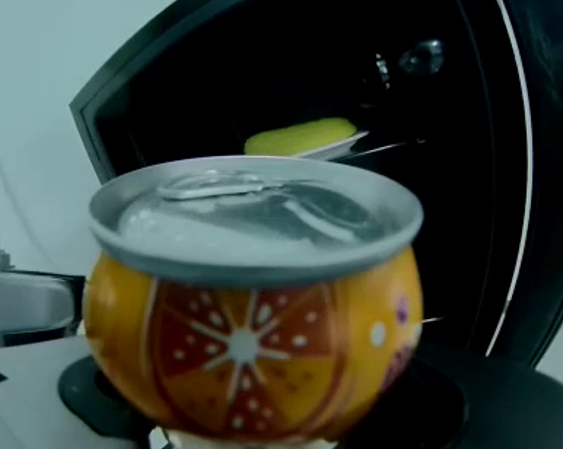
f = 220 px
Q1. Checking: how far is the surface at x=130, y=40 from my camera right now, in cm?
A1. Roughly 12.5 cm.

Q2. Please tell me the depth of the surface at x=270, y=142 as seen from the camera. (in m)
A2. Estimated at 0.286 m.

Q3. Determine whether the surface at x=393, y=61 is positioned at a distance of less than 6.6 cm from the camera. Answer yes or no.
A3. No

